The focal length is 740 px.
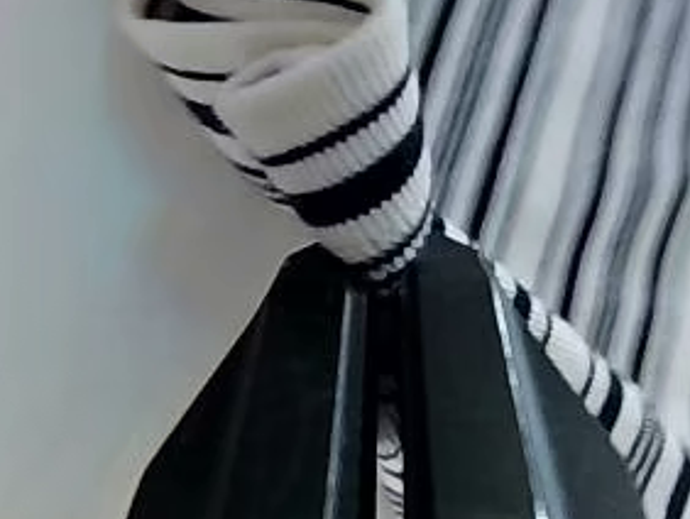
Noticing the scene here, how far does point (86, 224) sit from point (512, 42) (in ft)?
0.285

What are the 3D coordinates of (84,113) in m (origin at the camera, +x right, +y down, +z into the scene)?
(-0.038, -0.022, 0.112)

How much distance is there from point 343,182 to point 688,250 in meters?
0.117

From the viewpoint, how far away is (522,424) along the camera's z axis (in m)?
0.063

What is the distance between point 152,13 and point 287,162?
4.6 centimetres

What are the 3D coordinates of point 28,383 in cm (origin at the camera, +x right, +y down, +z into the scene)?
(-4.6, 1.8, 11.3)

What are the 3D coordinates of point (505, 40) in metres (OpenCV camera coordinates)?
(0.032, -0.044, 0.144)

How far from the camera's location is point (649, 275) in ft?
0.514

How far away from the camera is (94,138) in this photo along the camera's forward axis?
113 mm

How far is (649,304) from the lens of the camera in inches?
6.15

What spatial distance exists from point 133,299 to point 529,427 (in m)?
0.074

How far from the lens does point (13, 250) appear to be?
112 millimetres

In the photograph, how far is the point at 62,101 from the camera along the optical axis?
0.364 ft

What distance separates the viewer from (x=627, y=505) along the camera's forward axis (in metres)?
0.062

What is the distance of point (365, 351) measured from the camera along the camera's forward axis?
0.071 meters

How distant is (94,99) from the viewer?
112 mm

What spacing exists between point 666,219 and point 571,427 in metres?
0.109
